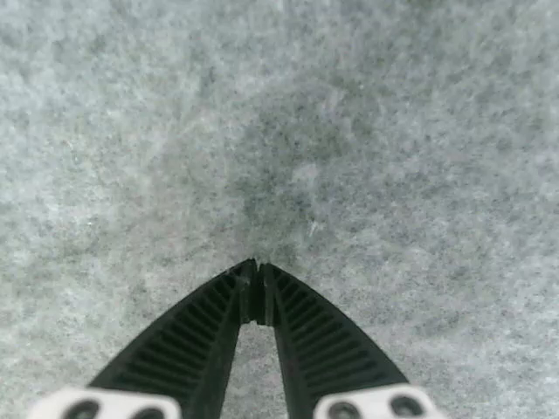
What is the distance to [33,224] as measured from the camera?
134 millimetres

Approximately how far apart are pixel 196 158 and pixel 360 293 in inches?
2.90

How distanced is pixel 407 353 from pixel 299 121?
0.09m

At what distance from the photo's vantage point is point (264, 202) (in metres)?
0.13

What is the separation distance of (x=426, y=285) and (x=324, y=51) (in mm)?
86

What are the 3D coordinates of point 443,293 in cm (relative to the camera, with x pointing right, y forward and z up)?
(5.9, 14.1, -3.1)

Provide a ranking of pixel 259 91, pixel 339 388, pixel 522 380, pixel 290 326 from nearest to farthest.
pixel 339 388 → pixel 290 326 → pixel 259 91 → pixel 522 380

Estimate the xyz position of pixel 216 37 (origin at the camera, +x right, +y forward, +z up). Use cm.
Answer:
(-1.8, 11.9, 5.0)

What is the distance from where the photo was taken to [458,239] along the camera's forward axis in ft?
0.45

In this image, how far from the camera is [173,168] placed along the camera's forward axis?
129mm

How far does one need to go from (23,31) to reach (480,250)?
0.16 m

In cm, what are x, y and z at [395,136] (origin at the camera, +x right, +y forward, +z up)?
(3.9, 12.8, 2.2)

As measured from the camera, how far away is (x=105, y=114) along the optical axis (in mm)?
124

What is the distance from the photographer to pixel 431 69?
12.4 cm

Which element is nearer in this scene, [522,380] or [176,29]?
[176,29]

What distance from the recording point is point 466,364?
148 mm

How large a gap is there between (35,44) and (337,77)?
3.59 inches

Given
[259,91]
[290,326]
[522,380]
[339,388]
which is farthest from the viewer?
[522,380]

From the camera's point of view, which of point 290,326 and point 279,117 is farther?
point 279,117

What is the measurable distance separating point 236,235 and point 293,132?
40mm

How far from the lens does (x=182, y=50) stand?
119 millimetres

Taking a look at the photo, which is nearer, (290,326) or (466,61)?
(290,326)

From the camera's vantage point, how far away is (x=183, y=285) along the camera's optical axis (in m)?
0.14
